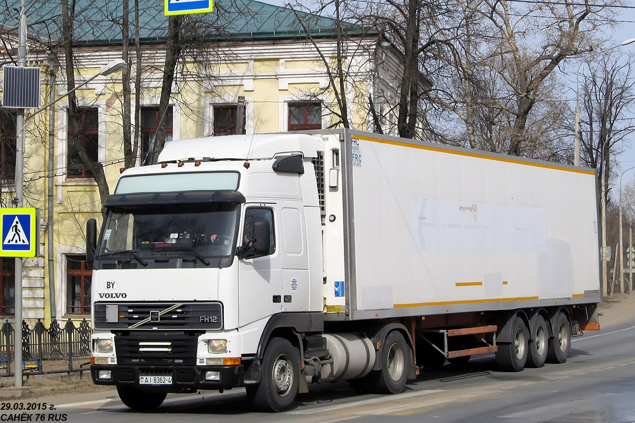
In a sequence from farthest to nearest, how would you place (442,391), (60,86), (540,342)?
(60,86) → (540,342) → (442,391)

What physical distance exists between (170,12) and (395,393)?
7.17 meters

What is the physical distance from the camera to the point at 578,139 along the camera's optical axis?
32875 millimetres

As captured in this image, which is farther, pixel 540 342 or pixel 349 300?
pixel 540 342

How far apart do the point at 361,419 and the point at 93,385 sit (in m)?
6.70

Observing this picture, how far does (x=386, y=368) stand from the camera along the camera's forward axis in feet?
41.5

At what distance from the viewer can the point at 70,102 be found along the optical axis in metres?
20.7

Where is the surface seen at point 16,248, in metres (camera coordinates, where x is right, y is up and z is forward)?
(-4.88, -0.60, 13.51)

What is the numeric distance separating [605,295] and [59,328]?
4295cm

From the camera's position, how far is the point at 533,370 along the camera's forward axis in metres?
16.8

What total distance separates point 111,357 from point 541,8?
23.9 meters

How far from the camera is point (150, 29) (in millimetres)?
26062

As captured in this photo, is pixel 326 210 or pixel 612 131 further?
pixel 612 131

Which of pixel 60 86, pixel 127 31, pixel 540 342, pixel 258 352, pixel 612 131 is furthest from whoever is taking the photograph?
pixel 612 131

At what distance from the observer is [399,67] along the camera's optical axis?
86.9 ft

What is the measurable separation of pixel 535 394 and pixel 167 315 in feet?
19.2

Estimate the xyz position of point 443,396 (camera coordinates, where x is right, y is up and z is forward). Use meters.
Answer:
(1.88, -2.78, 12.51)

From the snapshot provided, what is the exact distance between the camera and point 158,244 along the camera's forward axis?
34.2 ft

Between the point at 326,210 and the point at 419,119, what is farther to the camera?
the point at 419,119

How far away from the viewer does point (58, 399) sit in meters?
12.8

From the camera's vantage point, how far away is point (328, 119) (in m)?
25.0

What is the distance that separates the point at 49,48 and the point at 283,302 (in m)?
14.0

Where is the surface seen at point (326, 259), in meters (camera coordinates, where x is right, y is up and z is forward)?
(0.13, -0.68, 11.84)
